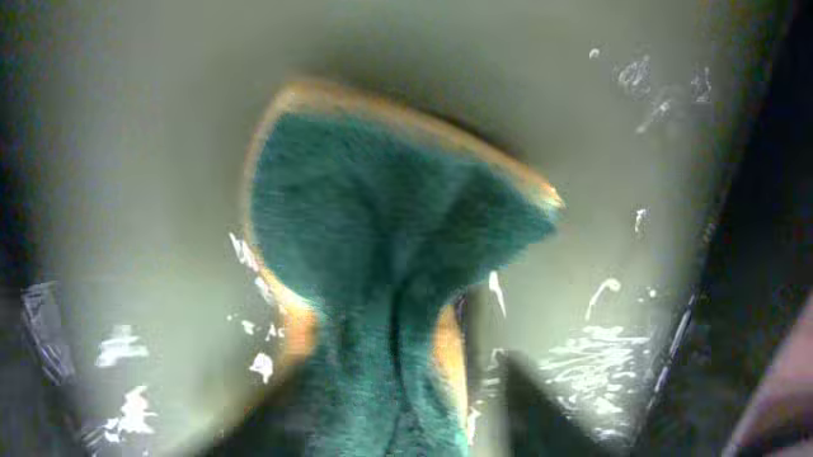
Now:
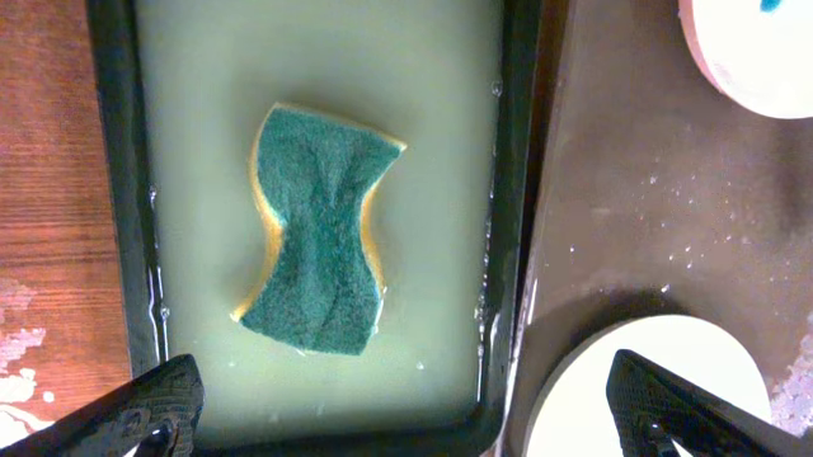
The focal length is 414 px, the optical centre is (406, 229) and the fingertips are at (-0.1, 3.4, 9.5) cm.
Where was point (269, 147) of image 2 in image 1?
[276, 184]
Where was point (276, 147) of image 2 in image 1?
[289, 186]
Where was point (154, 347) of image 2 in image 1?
out of view
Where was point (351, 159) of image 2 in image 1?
[443, 217]
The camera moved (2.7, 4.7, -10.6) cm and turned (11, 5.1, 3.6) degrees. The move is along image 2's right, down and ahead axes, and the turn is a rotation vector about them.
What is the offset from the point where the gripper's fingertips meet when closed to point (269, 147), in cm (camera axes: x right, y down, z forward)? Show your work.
Same point in image 1: (276, 184)
Lens distortion: small
Corrected for the turn = (276, 184) rotated by (-11, -5.1, -3.6) degrees = (234, 273)
Disparity in y = 273 - 147 = 126 px
Pixels from centre = 273 - 229 = 44 px
Depth = (focal length * move down - pixels from centre * move ahead) / disparity = (414 * 4.7 - 44 * (-10.6)) / 126 = (1945.8 - (-466.4)) / 126 = 2412.2 / 126 = 19.1 cm
Right of the camera = (x - centre x) * depth / focal length = (269 - 406) * 19.1 / 414 = -6.3 cm
Down from the camera = (y - centre y) * depth / focal length = (147 - 229) * 19.1 / 414 = -3.8 cm
Offset = (right, down, depth) - fingertips = (-6.3, -3.8, 19.1) - (-0.1, 3.4, 9.5) = (-6.2, -7.2, 9.6) cm
If I closed now, would that point be between the fingertips? no
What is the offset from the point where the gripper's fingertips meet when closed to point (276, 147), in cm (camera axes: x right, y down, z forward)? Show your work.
Same point in image 1: (289, 186)
Lens distortion: small
Corrected for the turn = (289, 186) rotated by (-11, -5.1, -3.6) degrees = (248, 275)
Disparity in y = 275 - 147 = 128 px
Pixels from centre = 275 - 229 = 46 px
Depth = (focal length * move down - pixels from centre * move ahead) / disparity = (414 * 4.7 - 46 * (-10.6)) / 128 = (1945.8 - (-487.6)) / 128 = 2433.4 / 128 = 19.0 cm
Right of the camera = (x - centre x) * depth / focal length = (276 - 406) * 19.0 / 414 = -6.0 cm
Down from the camera = (y - centre y) * depth / focal length = (147 - 229) * 19.0 / 414 = -3.8 cm
Offset = (right, down, depth) - fingertips = (-6.0, -3.8, 19.0) - (-0.1, 3.4, 9.5) = (-5.9, -7.2, 9.5) cm
If I closed now, would that point be between the fingertips? no
